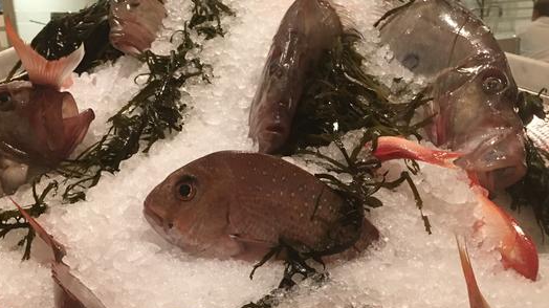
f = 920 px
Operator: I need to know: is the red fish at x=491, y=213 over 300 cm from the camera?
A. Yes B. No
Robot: B. No
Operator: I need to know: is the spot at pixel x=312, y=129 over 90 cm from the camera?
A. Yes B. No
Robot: A. Yes
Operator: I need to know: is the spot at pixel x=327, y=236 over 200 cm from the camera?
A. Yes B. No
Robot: B. No
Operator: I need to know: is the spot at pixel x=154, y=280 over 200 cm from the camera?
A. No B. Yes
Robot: A. No
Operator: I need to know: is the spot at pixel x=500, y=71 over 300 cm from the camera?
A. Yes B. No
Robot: B. No
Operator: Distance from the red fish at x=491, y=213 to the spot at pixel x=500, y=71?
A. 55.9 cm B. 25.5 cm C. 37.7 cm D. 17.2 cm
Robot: B. 25.5 cm
